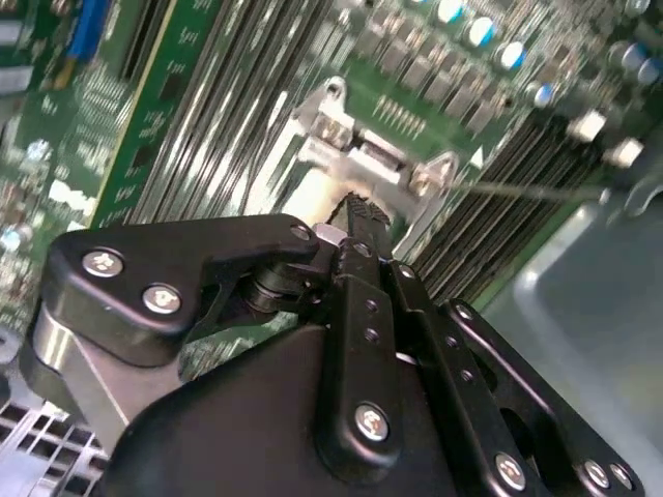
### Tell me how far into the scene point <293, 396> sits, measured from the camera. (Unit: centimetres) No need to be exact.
7 cm

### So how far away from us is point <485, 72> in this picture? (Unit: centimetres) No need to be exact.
15 cm

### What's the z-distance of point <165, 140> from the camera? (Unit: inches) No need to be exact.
6 in

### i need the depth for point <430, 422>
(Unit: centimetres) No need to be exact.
8 cm

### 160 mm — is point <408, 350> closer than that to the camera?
Yes

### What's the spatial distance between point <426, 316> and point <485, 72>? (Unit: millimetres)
105 mm

